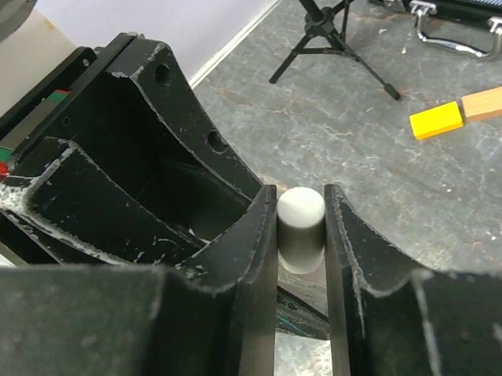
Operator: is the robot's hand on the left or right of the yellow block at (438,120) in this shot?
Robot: Left.
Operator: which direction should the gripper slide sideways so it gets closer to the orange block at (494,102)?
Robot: Right.
